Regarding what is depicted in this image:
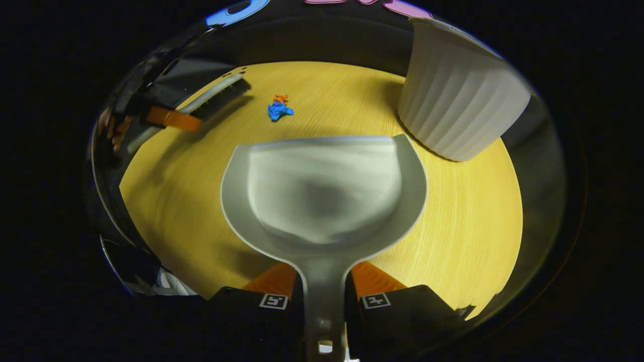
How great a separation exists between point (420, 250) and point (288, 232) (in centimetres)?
16.2

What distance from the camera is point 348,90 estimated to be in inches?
11.63

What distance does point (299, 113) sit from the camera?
256 millimetres

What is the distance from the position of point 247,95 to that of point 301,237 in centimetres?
36.6

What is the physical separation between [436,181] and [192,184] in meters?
0.379

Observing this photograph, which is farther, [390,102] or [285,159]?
[390,102]

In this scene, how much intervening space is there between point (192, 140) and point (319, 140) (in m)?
0.273

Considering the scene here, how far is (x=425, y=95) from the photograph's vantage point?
0.153 m

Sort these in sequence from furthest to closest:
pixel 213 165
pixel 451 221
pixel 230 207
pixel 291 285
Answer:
1. pixel 213 165
2. pixel 451 221
3. pixel 230 207
4. pixel 291 285

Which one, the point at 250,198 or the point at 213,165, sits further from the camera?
the point at 213,165

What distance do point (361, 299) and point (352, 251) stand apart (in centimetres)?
6.4

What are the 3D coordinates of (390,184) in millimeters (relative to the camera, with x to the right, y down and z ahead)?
(73, 0, 164)

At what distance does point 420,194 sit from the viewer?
0.129m

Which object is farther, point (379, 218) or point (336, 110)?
point (336, 110)

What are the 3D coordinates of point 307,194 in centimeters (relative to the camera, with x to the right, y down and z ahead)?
(-1.6, 1.1, 17.2)

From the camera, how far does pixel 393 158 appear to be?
0.565 ft

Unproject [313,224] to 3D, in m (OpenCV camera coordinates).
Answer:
(-0.009, 0.046, 0.159)

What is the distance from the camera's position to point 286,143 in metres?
0.183

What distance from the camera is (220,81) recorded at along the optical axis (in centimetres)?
38.2

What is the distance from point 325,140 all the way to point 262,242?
140mm

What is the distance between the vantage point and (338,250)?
0.447ft

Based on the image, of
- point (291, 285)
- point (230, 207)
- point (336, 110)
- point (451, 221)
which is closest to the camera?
point (291, 285)

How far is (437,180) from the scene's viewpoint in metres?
0.201
